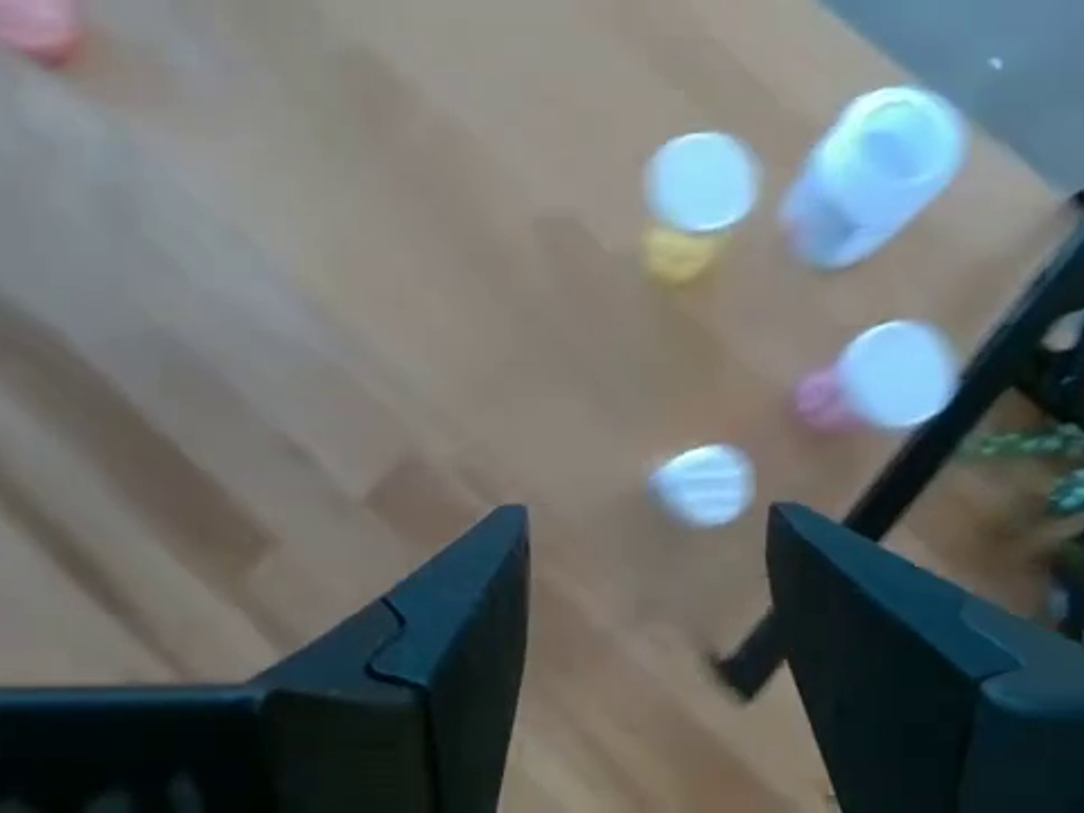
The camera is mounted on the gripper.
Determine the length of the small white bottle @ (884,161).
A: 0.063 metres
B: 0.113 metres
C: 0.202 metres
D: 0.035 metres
A
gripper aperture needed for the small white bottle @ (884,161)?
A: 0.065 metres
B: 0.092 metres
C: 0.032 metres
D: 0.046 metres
C
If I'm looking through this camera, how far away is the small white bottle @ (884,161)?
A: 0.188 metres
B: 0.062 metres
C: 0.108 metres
A
